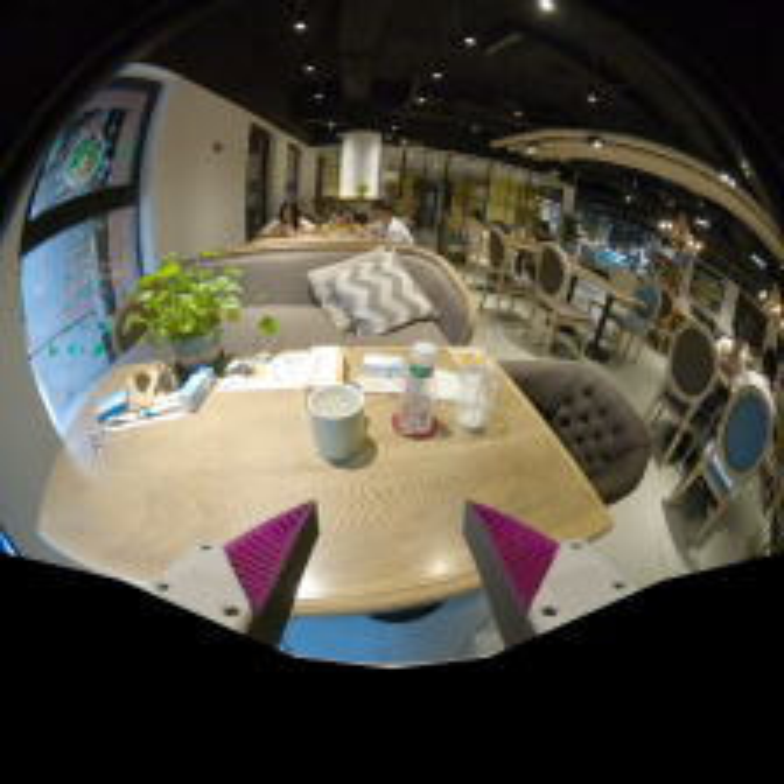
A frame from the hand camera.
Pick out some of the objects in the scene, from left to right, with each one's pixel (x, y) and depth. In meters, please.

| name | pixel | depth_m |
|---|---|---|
| green potted plant | [183, 306] | 0.523 |
| blue and white tissue pack | [197, 386] | 0.548 |
| gray sofa | [274, 274] | 1.454 |
| chevron pillow | [320, 281] | 1.435 |
| white ceramic mug | [337, 411] | 0.502 |
| chevron pillow | [383, 295] | 1.355 |
| blue and white tissue pack | [383, 365] | 0.687 |
| clear plastic bottle | [418, 400] | 0.501 |
| gray tufted armchair | [607, 439] | 0.755 |

